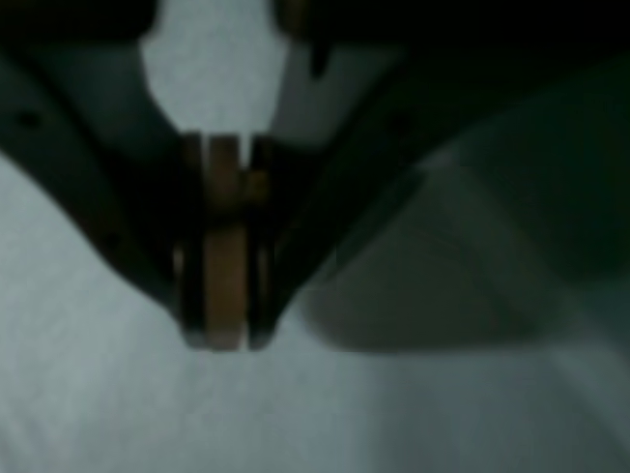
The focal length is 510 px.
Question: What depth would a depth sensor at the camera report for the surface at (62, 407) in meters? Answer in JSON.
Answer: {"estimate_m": 0.15}

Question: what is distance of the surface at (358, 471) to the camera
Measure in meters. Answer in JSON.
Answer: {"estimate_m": 0.14}

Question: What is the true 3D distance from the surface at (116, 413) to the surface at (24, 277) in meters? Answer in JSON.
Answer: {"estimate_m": 0.05}

